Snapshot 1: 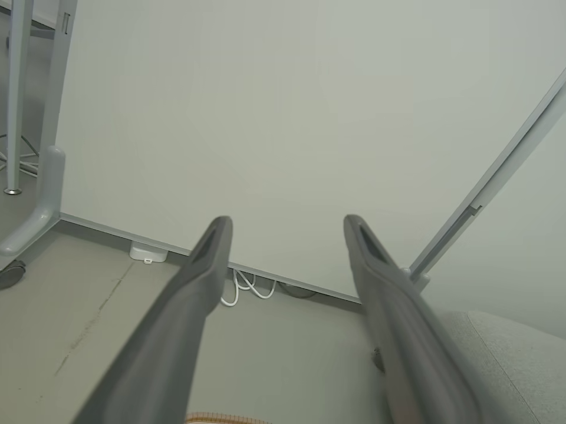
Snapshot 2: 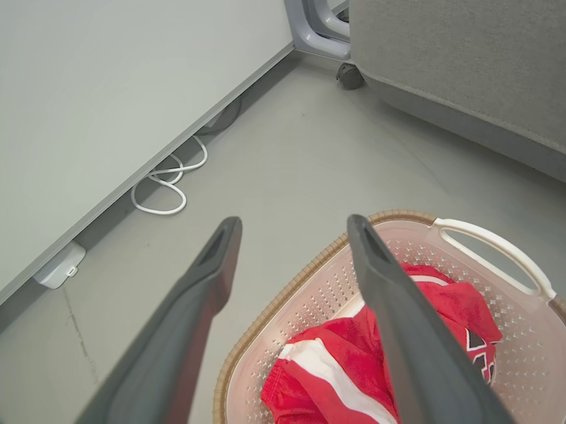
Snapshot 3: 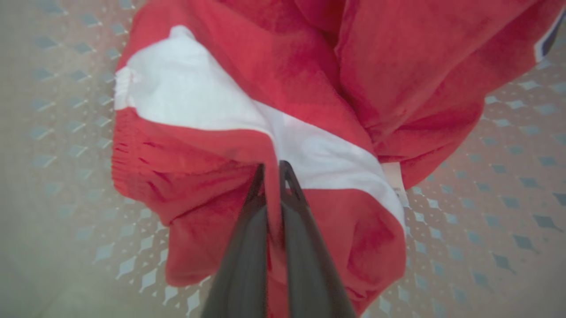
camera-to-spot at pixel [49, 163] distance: 9.8 cm
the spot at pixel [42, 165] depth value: 9.7 cm
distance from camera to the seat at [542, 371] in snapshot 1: 46.3 cm
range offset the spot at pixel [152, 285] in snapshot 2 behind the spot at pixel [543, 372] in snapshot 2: 29.4 cm
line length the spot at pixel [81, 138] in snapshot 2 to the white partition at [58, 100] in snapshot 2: 6.7 cm
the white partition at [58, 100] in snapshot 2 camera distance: 42.8 cm
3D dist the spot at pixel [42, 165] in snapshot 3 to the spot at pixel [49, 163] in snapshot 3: 0.3 cm
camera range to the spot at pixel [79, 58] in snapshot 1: 54.9 cm
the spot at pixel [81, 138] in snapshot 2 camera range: 47.6 cm
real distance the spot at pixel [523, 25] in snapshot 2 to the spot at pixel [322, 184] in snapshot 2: 35.1 cm
